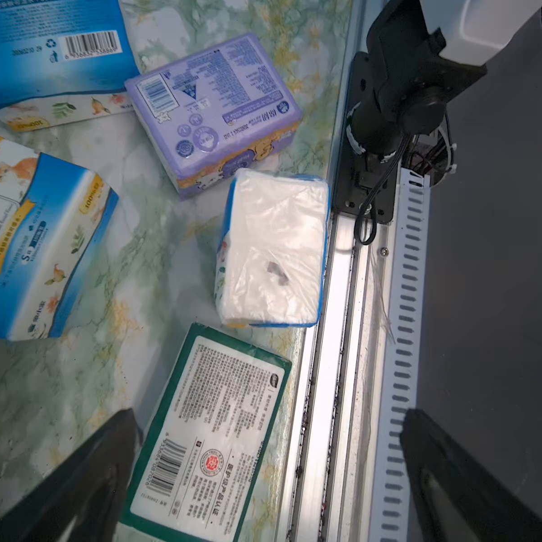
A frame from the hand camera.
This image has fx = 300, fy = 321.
tcp to the green-and-white pack at column 208, row 441 along the approach axis, how far
[A] 4 cm [B] 1 cm [C] 2 cm [D] 9 cm
Answer: D
Which is the closer one to the gripper tips, the blue-edged pack at column 272, row 253 or the lavender pack at column 213, row 112?
[A] the blue-edged pack [B] the lavender pack
Answer: A
Lateral shift needed to align the end effector with the green-and-white pack at column 208, row 441?
[A] right 4 cm [B] left 4 cm
Answer: B
